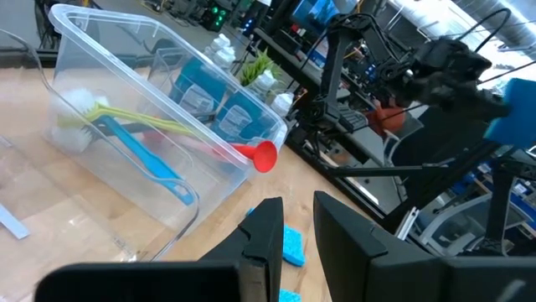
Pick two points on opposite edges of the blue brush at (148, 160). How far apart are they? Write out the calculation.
Physical size ≈ 13.0 cm
Edges: (101, 116), (193, 202)
Size in pixels = √((193 - 101)² + (202 - 116)²) = 126 px
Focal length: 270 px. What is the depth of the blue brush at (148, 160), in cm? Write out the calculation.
Depth = focal length · physical size / size in pixels = 270 · 13.0 / 126 = 27.9 cm
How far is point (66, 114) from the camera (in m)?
0.286
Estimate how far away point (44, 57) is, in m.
0.396
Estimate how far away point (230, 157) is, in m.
0.251
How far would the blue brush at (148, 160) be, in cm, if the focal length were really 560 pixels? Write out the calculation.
Depth = focal length · physical size / size in pixels = 560 · 13.0 / 126 = 57.8 cm
